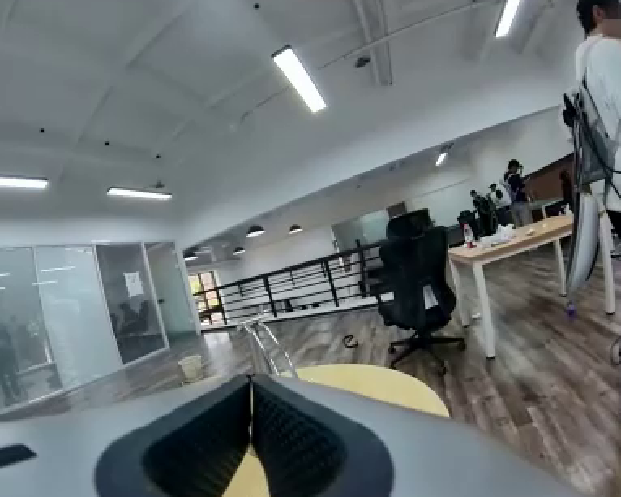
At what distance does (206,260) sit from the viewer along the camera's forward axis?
5.658 metres

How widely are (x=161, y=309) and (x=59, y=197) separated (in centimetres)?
313.6

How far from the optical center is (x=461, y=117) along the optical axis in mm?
3448

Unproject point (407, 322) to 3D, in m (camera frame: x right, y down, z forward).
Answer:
(0.705, 0.514, 1.725)

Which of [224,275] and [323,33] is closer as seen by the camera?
[323,33]

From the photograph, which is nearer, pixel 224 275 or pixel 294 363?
pixel 294 363

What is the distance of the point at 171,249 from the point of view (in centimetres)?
520.8

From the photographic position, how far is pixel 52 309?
2430mm

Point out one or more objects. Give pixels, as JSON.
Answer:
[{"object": "lamp", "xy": [269, 351]}]

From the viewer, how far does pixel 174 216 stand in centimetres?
544.6

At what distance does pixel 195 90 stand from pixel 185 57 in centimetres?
59.5

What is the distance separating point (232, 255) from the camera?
5.974 meters

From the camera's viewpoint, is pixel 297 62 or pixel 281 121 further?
pixel 281 121

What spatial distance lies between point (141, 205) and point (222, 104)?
9.936ft

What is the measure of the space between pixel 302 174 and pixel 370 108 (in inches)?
63.58

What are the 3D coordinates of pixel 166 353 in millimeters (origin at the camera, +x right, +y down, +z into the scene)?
(-2659, 2025, 3877)

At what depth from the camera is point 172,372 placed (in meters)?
2.817

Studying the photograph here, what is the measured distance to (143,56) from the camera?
6.560 ft
